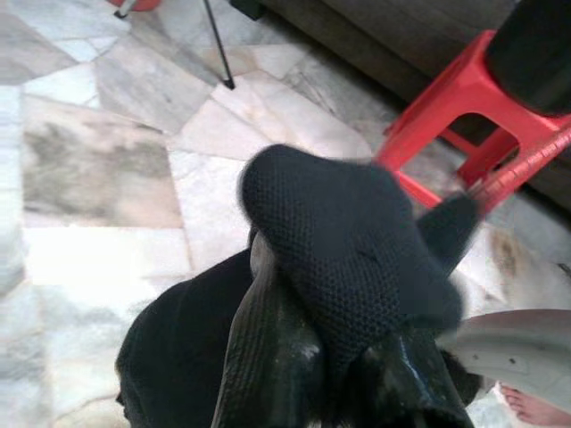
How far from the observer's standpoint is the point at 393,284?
0.06 meters

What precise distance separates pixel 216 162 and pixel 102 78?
1.292 ft

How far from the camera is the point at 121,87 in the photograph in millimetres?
985

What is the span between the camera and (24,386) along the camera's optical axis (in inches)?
24.18

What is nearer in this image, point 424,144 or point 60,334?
point 60,334

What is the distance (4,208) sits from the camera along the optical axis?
29.45 inches

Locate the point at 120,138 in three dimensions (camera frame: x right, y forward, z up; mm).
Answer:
(-420, 907, 186)

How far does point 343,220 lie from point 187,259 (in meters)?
0.79

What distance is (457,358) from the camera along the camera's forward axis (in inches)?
18.21

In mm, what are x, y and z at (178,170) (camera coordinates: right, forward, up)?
(-275, 915, 106)

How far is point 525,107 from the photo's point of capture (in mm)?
761

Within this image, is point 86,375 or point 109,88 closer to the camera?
point 86,375

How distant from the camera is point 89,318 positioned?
693 mm

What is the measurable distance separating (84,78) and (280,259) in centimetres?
111.0

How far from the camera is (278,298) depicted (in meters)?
0.06

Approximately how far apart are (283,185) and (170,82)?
3.616 ft

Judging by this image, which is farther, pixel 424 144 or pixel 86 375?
pixel 424 144
